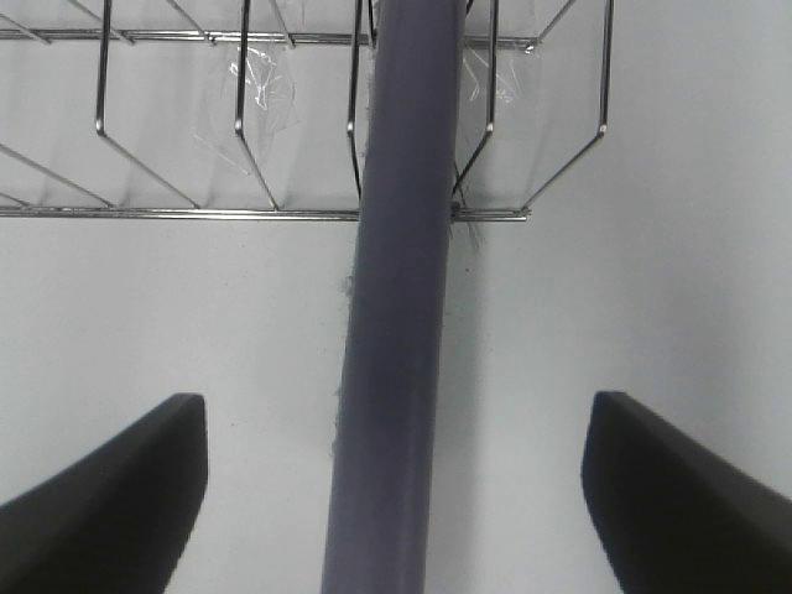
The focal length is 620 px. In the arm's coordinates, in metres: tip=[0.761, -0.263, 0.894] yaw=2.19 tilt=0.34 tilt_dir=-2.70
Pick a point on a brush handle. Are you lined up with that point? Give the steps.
Brush handle: at (396, 309)
Going straight down, the gripper lands at: (380, 380)
Error right in the picture ≈ 0.005 m
Error up in the picture ≈ 0.020 m
Picture right, in the arm's axes = (cos(yaw), sin(yaw)) = (cos(2.19), sin(2.19)) = (-0.580, 0.814)
Picture up, in the arm's axes = (-sin(yaw), cos(yaw)) = (-0.814, -0.580)
Move = error right × picture right + error up × picture up = 0.005 × (-0.580, 0.814) + 0.020 × (-0.814, -0.580) = (-0.019, -0.008) m
Goal = tip + move = (0.761, -0.263) + (-0.019, -0.008) = (0.742, -0.271) m
Length of the move = √((-0.019)² + (-0.008)²) = 0.021 m
Lined up (within 0.02 m)? 0.021 ≥ 0.02, so no
